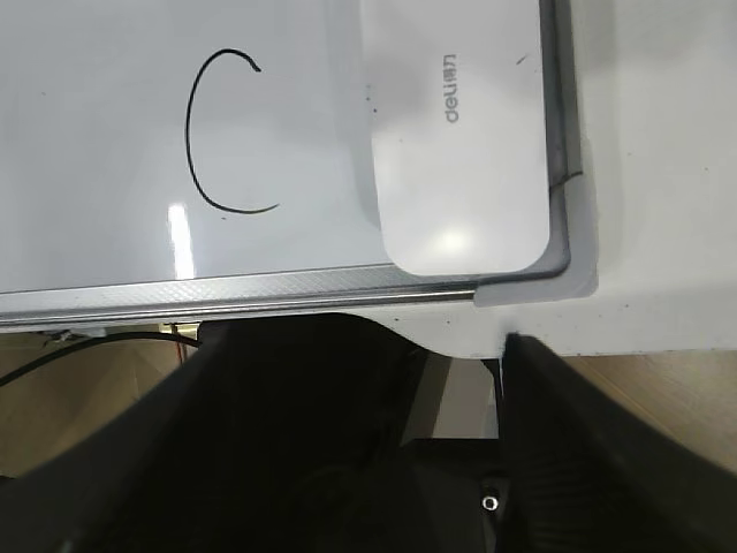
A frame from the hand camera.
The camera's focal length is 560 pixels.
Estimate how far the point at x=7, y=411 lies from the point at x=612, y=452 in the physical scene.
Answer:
Around 1718 mm.
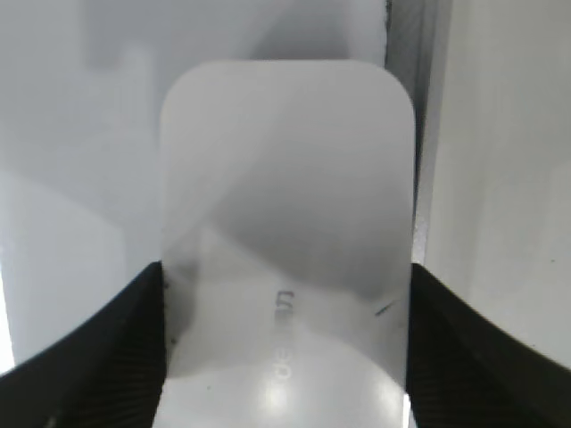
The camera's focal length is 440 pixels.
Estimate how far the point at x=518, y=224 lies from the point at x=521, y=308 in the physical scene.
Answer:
Around 34 mm.
